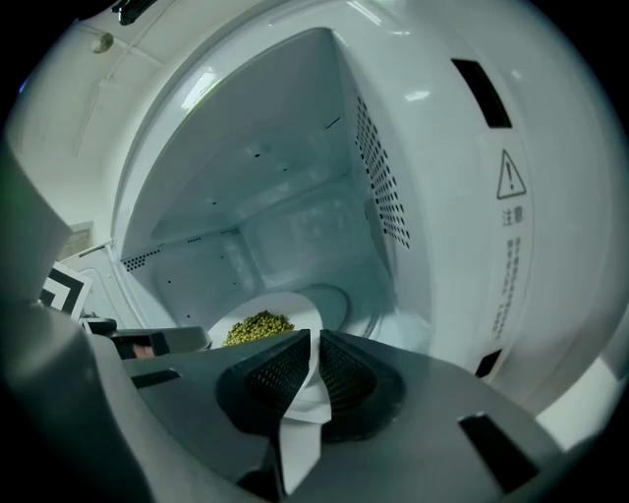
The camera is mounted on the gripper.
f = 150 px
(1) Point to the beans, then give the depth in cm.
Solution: (x=257, y=327), 14.3cm
